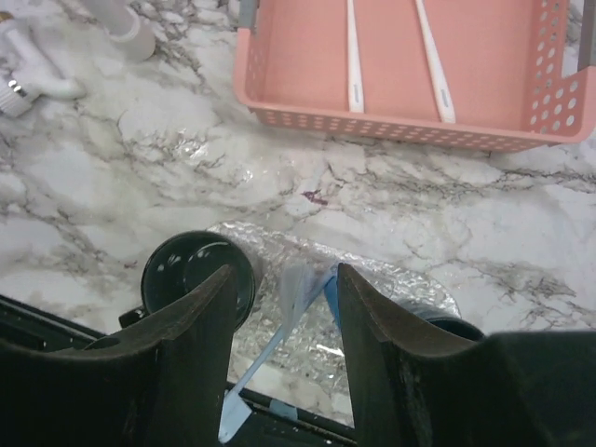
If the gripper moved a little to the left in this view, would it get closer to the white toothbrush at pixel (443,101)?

no

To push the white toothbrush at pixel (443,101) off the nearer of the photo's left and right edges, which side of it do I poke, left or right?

left

